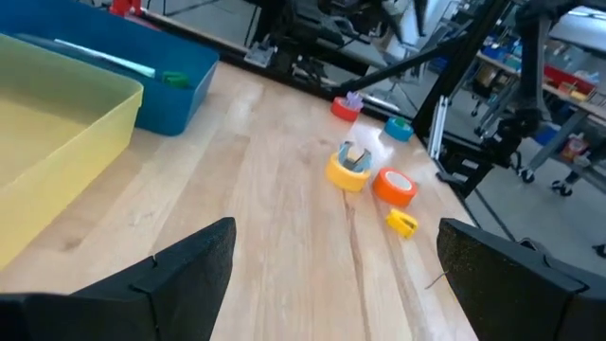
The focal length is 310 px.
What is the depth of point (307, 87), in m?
0.695
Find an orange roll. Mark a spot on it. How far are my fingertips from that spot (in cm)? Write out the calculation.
Where the fingertips would meet: pixel (333, 227), depth ~ 11.0 cm
Orange roll: pixel (394, 188), depth ~ 43.3 cm
Ahead = object depth - fingertip depth = 43.3 - 11.0 = 32.3 cm
Right of the fingertips ~ 11.5 cm
Down from the fingertips ~ 0.1 cm
Total distance = sqrt(ahead**2 + right**2 + down**2) = sqrt(32.3**2 + 11.5**2 + 0.1**2) = 34.3 cm
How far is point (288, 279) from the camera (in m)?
0.270
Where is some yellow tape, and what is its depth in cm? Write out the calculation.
Position in the image: (350, 180)
Opposite edges: (328, 165), (364, 183)
Apparent size = sqrt((364 - 328)**2 + (183 - 165)**2) = 40 px
Physical size ~ 5.5 cm
Distance = focal length * physical size / apparent size = 310 * 5.5 / 40 = 42.6 cm
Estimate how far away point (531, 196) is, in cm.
314.2
